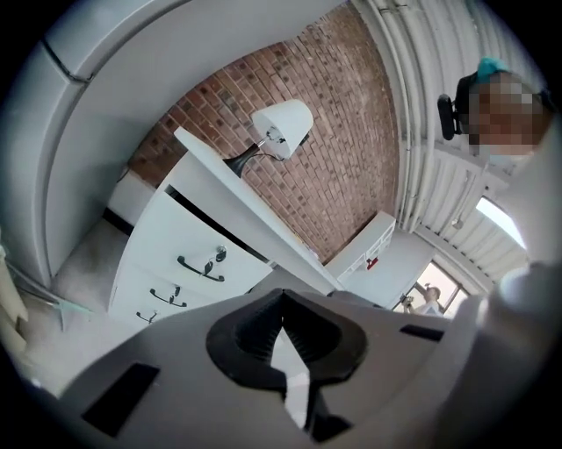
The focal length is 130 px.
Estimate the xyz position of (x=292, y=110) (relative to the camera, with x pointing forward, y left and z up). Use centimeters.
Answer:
(38.3, -3.9, 39.2)

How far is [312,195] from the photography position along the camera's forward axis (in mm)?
1097

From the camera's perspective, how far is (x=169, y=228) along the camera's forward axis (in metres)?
0.198

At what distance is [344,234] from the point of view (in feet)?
5.554

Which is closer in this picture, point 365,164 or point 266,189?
point 266,189

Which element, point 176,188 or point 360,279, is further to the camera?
point 360,279

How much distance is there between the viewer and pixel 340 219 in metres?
1.459

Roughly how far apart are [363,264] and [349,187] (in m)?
1.591

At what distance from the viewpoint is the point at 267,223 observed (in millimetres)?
238

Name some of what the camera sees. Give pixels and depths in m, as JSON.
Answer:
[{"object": "dark curved handle", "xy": [201, 270], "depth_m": 0.258}]

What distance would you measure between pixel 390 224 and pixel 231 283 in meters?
2.065

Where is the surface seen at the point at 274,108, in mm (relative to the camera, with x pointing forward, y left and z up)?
(375, 25, 396)

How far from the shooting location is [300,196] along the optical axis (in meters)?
1.050

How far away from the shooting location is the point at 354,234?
182.4 cm

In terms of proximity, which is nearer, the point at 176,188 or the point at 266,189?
the point at 176,188

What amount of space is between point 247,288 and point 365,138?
1.489 m

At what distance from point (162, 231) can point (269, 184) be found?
75.0 cm

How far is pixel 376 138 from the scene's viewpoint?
106.3 cm
